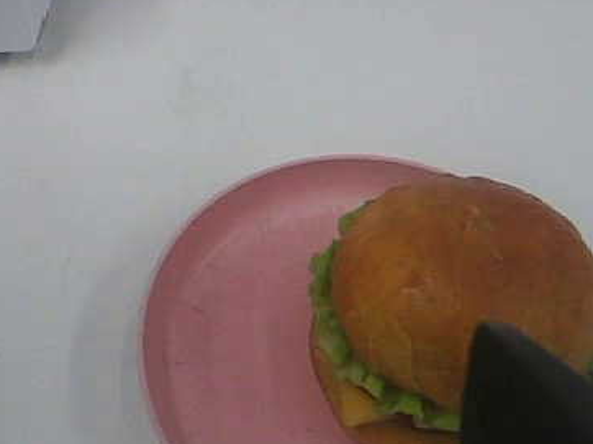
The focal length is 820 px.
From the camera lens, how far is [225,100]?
49.7 centimetres

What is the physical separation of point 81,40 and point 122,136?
10.1 cm

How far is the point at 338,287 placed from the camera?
327 mm

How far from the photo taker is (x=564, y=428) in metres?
0.099

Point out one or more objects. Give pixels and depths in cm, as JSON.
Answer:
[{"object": "burger", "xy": [461, 312], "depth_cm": 29.7}]

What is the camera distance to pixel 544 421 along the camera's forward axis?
0.104 metres

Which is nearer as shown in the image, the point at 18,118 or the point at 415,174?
the point at 415,174

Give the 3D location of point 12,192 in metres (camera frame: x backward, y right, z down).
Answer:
(-0.450, -0.160, -0.016)

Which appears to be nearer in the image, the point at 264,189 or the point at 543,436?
the point at 543,436

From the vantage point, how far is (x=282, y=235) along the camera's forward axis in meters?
0.420

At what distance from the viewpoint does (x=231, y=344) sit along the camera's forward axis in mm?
383

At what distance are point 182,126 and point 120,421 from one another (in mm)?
187

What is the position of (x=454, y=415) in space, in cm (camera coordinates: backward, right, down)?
(-31.7, 5.8, 7.1)

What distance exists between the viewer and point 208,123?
48.5 centimetres

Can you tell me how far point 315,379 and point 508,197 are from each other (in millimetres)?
119

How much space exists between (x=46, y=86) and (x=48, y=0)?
63mm

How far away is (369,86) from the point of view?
507 mm
